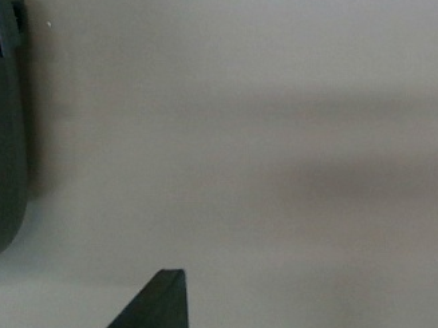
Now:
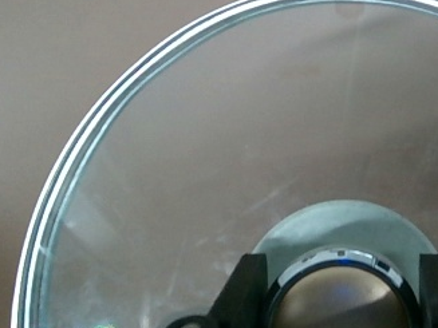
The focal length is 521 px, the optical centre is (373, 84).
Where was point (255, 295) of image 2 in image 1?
on the gripper
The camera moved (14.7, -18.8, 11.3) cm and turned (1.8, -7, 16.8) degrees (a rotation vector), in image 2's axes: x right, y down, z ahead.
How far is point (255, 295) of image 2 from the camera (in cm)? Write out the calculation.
Same point in image 1: it moves with the camera, so can't triangulate
Depth ≈ 14.3 cm
